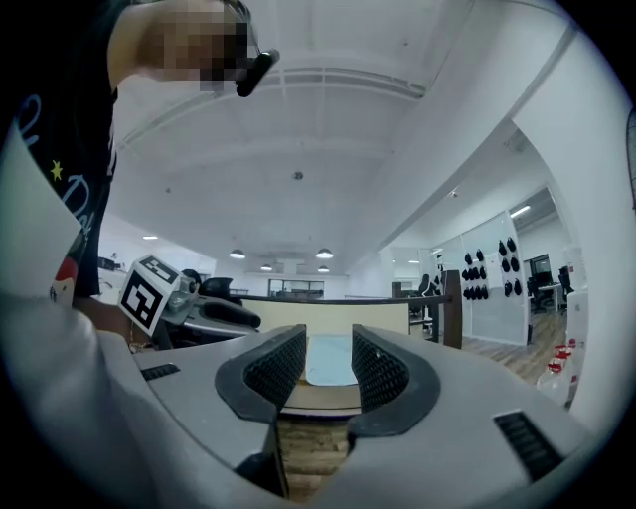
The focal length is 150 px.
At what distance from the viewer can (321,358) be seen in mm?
677

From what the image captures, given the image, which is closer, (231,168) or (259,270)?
(231,168)

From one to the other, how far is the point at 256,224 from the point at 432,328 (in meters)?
5.101

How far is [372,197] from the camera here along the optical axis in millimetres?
3595

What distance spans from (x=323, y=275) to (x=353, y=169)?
4503 mm

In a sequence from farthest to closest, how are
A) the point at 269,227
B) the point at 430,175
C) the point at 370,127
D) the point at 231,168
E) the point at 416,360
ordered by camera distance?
the point at 269,227 → the point at 231,168 → the point at 370,127 → the point at 430,175 → the point at 416,360

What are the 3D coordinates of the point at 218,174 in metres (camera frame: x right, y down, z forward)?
(-2.475, -1.824, 2.777)

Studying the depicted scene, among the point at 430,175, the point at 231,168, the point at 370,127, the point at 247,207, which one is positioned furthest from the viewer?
the point at 247,207

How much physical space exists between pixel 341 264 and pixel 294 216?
3.015 meters

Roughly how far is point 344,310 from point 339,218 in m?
3.675

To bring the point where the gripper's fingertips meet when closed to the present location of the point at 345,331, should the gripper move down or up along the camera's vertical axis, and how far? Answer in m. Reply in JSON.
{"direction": "down", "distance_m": 0.542}

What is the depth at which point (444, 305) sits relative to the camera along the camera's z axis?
1210mm

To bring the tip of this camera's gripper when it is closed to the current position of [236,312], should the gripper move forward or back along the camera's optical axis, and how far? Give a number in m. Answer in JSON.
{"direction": "forward", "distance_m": 0.103}

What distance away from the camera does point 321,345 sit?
87.0cm

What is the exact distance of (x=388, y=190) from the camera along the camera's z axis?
8.852 ft

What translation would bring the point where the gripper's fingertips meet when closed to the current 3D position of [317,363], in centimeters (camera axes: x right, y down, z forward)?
(-3.1, 46.8, 51.0)

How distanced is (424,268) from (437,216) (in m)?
1.514

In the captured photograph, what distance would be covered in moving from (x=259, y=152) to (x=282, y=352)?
3361mm

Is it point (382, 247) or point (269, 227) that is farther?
point (269, 227)

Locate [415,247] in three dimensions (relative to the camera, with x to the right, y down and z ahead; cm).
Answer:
(272.3, -19.8, 412.2)

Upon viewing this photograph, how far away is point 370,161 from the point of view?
8.767ft

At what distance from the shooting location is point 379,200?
3.190 metres

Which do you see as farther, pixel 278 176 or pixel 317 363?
pixel 278 176

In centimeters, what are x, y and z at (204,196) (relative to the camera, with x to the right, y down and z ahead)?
(-337.5, -159.4, 334.4)

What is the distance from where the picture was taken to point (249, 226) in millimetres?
4749

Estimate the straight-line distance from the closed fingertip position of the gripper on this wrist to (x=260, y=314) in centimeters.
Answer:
116.9

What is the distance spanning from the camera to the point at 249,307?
1.085 metres
